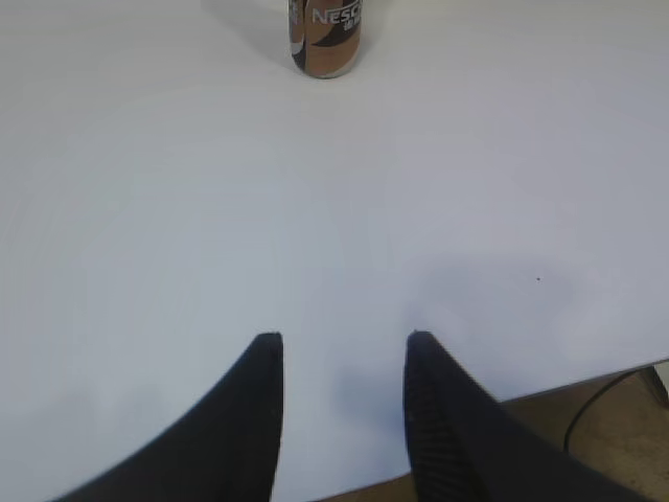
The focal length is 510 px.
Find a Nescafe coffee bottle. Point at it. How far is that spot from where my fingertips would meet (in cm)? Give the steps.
Where the fingertips would meet: pixel (344, 369), depth ≈ 12.0 cm
Nescafe coffee bottle: pixel (324, 25), depth ≈ 40.4 cm
Forward = object depth - fingertip depth = 40.4 - 12.0 = 28.4 cm
Right of the fingertips ≈ -1.0 cm
Down from the fingertips ≈ -19.4 cm
Straight-line distance = √(forward² + right² + down²) = √(28.4² + (-1.0)² + (-19.4)²) = 34.4 cm
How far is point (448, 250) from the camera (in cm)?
37.6
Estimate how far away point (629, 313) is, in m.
0.362
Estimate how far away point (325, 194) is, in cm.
39.3
